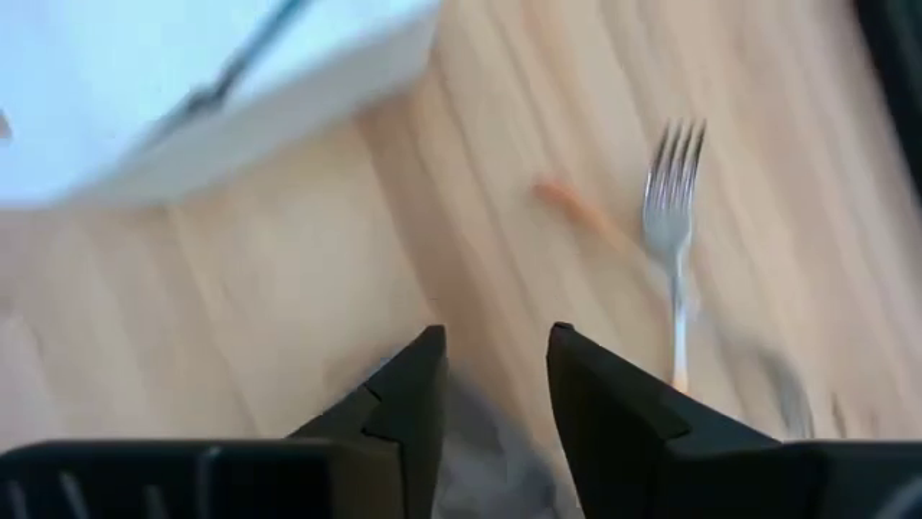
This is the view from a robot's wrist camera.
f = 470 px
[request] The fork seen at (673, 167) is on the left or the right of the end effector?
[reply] right
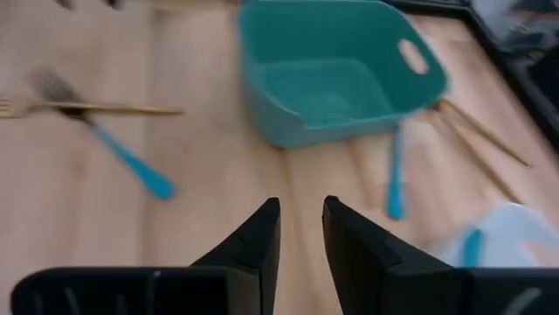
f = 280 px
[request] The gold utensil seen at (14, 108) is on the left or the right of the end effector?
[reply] left
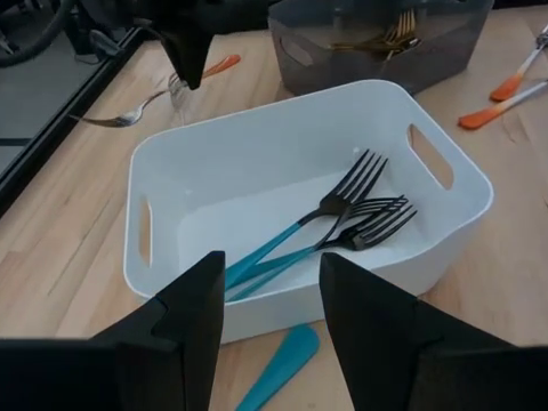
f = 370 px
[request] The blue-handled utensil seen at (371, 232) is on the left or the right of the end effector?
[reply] right
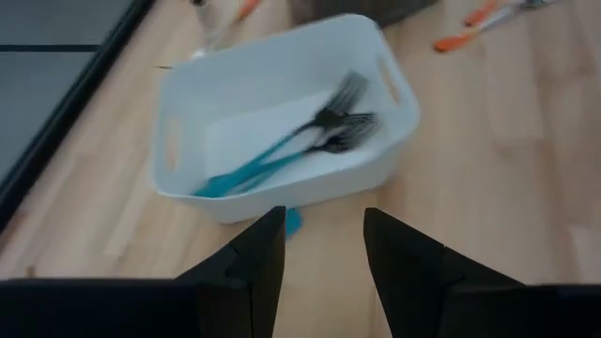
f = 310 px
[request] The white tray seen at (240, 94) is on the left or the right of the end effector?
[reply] left
